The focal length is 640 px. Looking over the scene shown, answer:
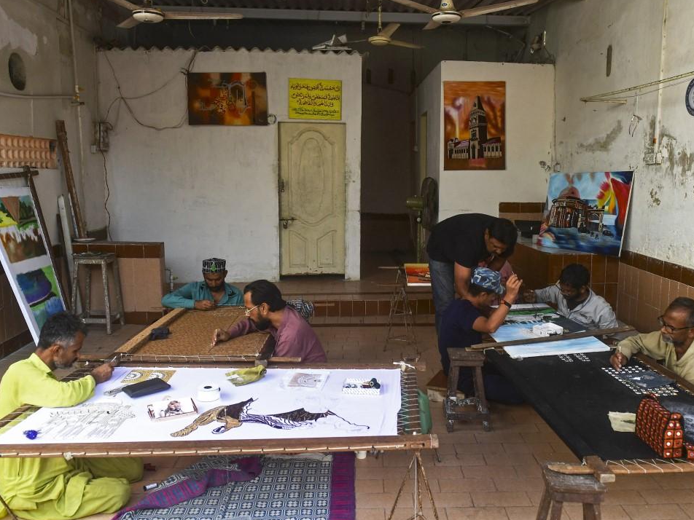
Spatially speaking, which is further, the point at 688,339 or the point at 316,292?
the point at 316,292

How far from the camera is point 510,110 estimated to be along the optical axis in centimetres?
826

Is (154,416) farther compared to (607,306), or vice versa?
(607,306)

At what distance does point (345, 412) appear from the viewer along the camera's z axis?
122 inches

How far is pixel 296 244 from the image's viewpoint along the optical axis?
906cm

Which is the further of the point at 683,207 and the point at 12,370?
the point at 683,207

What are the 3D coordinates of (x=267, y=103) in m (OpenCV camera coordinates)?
(-1.07, -2.11, 8.65)

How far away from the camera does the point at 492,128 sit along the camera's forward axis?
8270 mm

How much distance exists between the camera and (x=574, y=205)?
22.8 ft

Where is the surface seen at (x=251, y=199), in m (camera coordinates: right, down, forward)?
(-1.32, -0.84, 8.87)

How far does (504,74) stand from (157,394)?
654 cm

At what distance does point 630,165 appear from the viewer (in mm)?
6050

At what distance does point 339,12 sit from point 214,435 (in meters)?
7.49

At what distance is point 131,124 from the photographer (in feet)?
28.7

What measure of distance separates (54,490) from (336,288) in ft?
17.5

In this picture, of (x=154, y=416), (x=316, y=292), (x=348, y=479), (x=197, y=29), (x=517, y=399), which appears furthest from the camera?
(x=197, y=29)

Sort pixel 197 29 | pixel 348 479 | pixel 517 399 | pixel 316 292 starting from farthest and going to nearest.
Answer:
pixel 197 29, pixel 316 292, pixel 517 399, pixel 348 479

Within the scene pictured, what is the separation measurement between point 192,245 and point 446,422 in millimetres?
5423

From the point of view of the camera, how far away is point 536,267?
6720mm

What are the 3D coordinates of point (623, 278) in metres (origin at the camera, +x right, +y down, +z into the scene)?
(2.70, 0.18, 6.10)

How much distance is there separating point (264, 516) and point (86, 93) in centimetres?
662

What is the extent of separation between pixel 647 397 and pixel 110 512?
293 cm

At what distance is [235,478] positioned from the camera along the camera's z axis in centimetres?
376
